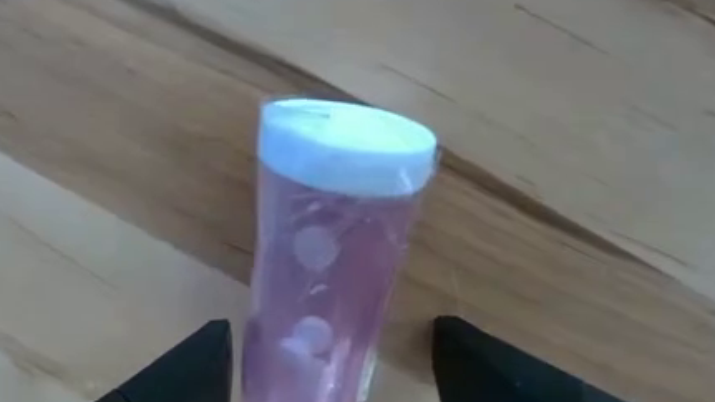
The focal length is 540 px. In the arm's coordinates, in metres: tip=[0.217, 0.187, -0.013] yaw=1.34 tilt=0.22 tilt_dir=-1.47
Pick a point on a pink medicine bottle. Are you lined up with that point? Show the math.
Pink medicine bottle: pixel (325, 281)
Where the gripper would land: (341, 339)
Error right in the image ≈ -0.002 m
Error up in the image ≈ 0.020 m
Image right, in the arm's axes = (cos(yaw), sin(yaw)) = (cos(1.34), sin(1.34)) = (0.229, 0.973)
Image up, in the arm's axes = (-sin(yaw), cos(yaw)) = (-0.973, 0.229)
Move = error right * image right + error up * image up = -0.002 * (0.229, 0.973) + 0.020 * (-0.973, 0.229) = (-0.020, 0.003) m
Goal = tip + move = (0.217, 0.187) + (-0.020, 0.003) = (0.197, 0.190) m
Distance to move = sqrt((-0.020)^2 + 0.003^2) = 0.02022 m
Lined up (within 0.02 m)? 0.02022 >= 0.02, so no
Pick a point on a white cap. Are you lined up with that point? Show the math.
White cap: pixel (344, 138)
Where the gripper would land: (341, 339)
Error right in the image ≈ 0.000 m
Error up in the image ≈ 0.044 m
Image right, in the arm's axes = (cos(yaw), sin(yaw)) = (cos(1.34), sin(1.34)) = (0.229, 0.973)
Image up, in the arm's axes = (-sin(yaw), cos(yaw)) = (-0.973, 0.229)
Move = error right * image right + error up * image up = 0.000 * (0.229, 0.973) + 0.044 * (-0.973, 0.229) = (-0.043, 0.010) m
Goal = tip + move = (0.217, 0.187) + (-0.043, 0.010) = (0.174, 0.197) m
Distance to move = sqrt((-0.043)^2 + 0.010^2) = 0.044 m
Lined up (within 0.02 m)? 0.044 >= 0.02, so no
